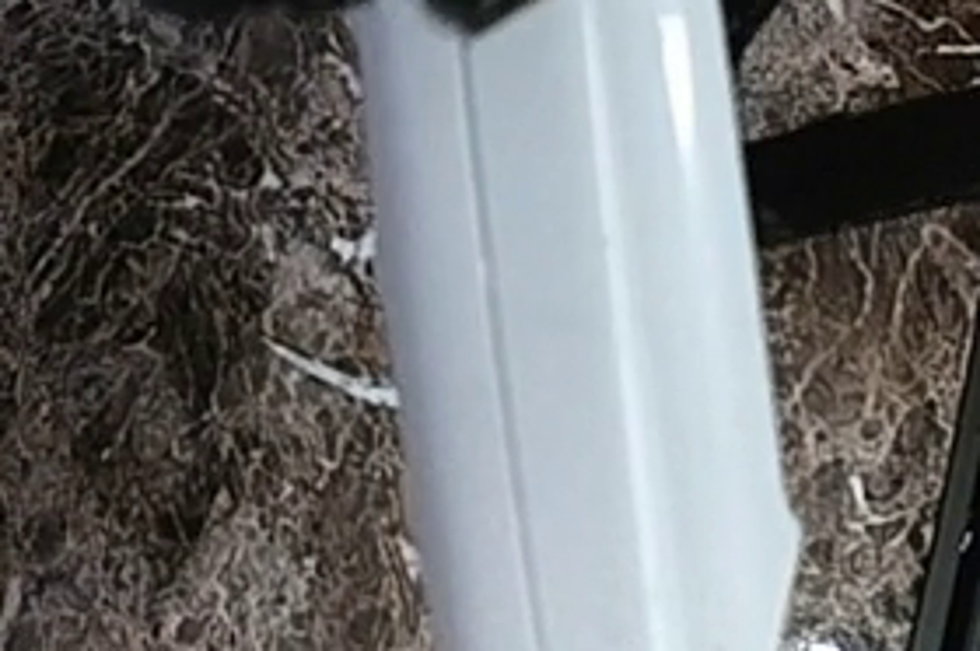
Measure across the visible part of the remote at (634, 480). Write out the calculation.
Physical size ~ 1.9 cm
Endpoints: (411, 513), (778, 459)
Size in the image = sqrt((778 - 411)**2 + (513 - 459)**2) = 371 px
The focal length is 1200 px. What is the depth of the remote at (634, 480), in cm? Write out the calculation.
Depth = focal length * physical size / size in the image = 1200 * 1.9 / 371 = 6.1 cm
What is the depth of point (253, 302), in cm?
26.9
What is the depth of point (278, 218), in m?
0.28
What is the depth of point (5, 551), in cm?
21.9
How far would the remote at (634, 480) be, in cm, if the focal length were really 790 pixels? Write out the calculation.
Depth = focal length * physical size / size in the image = 790 * 1.9 / 371 = 4.0 cm
